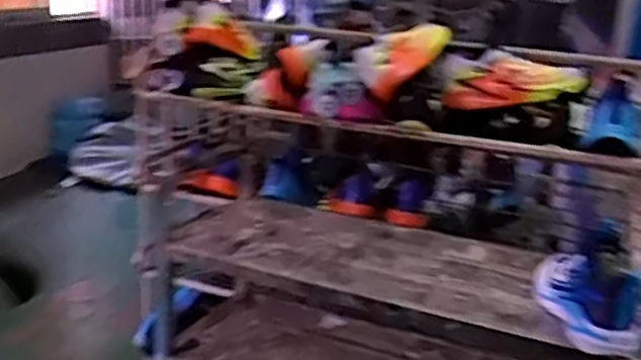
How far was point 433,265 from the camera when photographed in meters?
1.102

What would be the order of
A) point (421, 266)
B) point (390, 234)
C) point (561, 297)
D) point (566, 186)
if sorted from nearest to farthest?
point (561, 297) → point (421, 266) → point (390, 234) → point (566, 186)

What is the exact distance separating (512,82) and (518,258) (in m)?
0.318

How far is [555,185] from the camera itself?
1.614m

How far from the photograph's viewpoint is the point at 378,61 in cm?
122.1

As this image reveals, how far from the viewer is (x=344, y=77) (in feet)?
4.230

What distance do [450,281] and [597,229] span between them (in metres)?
0.562

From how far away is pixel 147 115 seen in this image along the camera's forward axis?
4.785 feet

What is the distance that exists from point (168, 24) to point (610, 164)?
889mm

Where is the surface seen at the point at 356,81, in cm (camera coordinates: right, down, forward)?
(6.6, -18.2, 126.8)

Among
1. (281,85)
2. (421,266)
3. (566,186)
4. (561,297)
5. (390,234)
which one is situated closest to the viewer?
(561,297)

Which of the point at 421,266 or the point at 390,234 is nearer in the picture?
the point at 421,266

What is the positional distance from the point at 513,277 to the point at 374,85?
415 mm

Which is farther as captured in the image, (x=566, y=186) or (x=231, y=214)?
(x=566, y=186)

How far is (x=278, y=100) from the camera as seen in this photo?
4.419ft

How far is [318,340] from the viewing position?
1259mm

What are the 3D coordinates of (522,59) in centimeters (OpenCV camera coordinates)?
(36.5, -21.9, 123.9)

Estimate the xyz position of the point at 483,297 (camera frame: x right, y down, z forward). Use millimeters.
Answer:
(239, 172, 1002)

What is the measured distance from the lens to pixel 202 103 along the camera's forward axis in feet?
4.605

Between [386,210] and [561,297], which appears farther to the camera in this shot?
[386,210]

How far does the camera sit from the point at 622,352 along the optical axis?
833mm

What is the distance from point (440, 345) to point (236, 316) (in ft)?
1.320
